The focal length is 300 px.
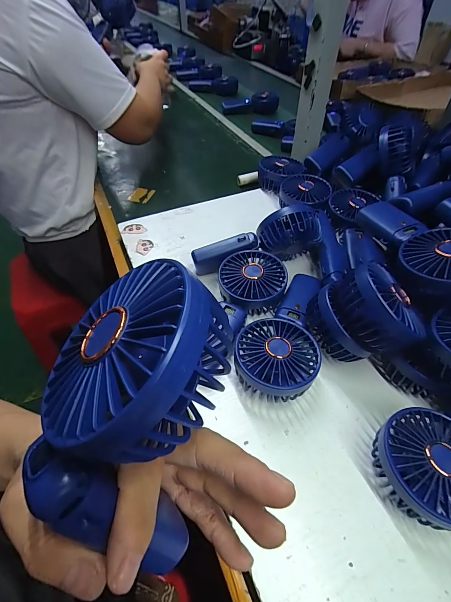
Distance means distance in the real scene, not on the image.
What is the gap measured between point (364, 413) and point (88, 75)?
0.662m

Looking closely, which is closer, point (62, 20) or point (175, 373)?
point (175, 373)

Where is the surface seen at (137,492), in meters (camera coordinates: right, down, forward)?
(-0.037, 0.080, 0.127)

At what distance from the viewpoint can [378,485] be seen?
0.878 feet

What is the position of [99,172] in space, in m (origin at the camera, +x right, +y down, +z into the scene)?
(-0.301, -0.308, 0.727)

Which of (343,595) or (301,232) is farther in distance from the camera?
(301,232)

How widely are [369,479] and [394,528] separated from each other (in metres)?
0.036

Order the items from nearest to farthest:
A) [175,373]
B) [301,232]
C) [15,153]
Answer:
1. [175,373]
2. [301,232]
3. [15,153]

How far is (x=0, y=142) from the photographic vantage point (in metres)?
0.542

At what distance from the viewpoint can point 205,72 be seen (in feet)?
4.201

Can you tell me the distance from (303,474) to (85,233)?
0.654 metres

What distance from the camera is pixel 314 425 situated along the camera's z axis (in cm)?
30.1

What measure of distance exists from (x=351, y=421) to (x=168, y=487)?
0.202m

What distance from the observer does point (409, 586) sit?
22.5cm

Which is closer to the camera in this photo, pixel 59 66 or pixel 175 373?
pixel 175 373

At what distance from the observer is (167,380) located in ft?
0.320

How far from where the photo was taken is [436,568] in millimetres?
232

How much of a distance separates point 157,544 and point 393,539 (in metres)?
0.202

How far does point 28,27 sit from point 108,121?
161 mm

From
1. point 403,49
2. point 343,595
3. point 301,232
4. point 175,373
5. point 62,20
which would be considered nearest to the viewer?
point 175,373

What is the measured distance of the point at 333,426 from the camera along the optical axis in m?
0.301

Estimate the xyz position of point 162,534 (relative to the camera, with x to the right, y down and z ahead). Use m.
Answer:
(-0.033, 0.122, 0.158)

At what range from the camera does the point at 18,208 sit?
625mm
